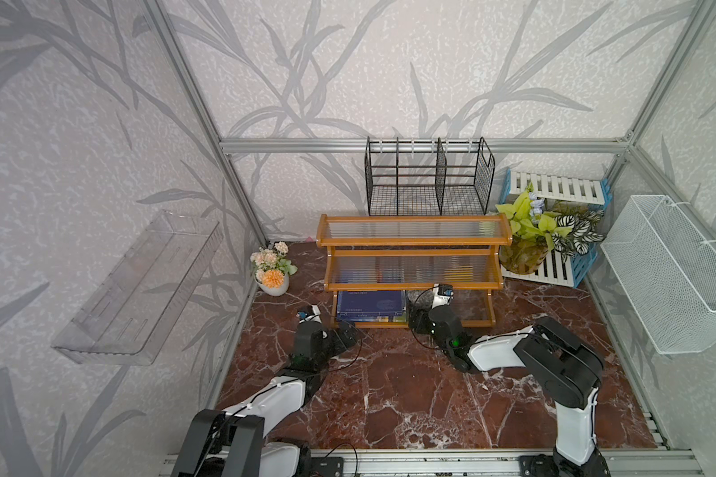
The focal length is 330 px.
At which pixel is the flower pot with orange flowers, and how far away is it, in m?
(272, 271), 0.997 m
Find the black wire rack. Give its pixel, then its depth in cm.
(404, 176), 107.1 cm
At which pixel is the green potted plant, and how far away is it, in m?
(527, 249), 1.073 m
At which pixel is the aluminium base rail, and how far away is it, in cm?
(660, 470), 77.1 cm
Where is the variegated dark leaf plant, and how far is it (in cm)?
(582, 221), 91.3 cm
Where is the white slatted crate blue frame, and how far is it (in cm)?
(556, 192), 98.7 cm
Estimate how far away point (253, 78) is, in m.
0.84
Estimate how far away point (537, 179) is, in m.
1.02
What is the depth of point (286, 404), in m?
0.57
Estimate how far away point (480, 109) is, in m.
0.91
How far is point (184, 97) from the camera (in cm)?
83.4
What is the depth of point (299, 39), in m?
0.78
